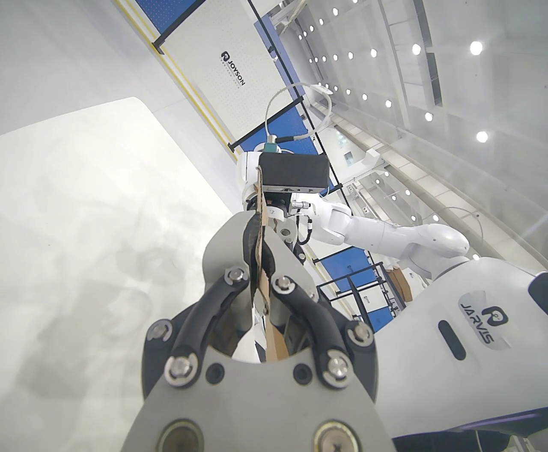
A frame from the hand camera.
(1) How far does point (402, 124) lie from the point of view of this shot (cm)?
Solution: 480.6 centimeters.
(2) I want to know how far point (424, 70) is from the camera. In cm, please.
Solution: 351.3 centimeters.
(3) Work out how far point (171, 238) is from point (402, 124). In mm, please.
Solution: 6237 millimeters.
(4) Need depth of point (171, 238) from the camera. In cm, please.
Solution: 42.0 centimeters.
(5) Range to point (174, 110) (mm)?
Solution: 2065 millimeters.
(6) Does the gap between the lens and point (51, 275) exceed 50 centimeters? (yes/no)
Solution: No.
